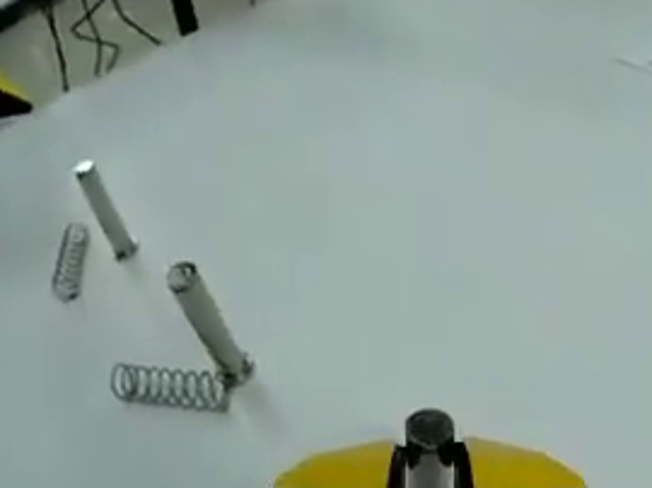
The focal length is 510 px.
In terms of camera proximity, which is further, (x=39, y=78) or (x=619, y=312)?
(x=39, y=78)

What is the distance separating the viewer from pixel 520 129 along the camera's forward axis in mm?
301

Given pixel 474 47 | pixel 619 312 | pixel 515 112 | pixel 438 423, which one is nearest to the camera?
pixel 438 423

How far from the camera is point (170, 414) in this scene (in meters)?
0.193

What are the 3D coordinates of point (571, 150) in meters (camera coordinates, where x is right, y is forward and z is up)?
(0.144, 0.274, 0.055)

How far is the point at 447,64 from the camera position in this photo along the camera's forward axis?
394mm

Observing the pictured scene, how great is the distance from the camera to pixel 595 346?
17.6cm

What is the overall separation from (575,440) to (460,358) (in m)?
0.055

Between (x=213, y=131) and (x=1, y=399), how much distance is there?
0.790 ft

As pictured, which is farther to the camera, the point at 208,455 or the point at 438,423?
the point at 208,455

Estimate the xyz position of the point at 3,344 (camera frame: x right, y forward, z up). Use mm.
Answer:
(-183, 241, -56)

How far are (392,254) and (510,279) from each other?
5.6 centimetres

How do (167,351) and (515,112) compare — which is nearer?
(167,351)

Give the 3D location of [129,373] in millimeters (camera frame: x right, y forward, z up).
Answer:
(-88, 210, -57)

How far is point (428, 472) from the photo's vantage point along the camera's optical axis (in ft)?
0.378

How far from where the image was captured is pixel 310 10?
58.0cm

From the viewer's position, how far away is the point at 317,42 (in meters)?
0.485

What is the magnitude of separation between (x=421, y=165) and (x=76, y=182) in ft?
0.847

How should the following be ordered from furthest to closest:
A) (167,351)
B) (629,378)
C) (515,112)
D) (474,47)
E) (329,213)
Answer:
(474,47), (515,112), (329,213), (167,351), (629,378)

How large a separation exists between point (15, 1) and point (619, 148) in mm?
603

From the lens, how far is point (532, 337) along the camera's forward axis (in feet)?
0.612

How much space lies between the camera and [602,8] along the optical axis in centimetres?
46.8

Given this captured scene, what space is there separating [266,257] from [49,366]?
12.6 cm
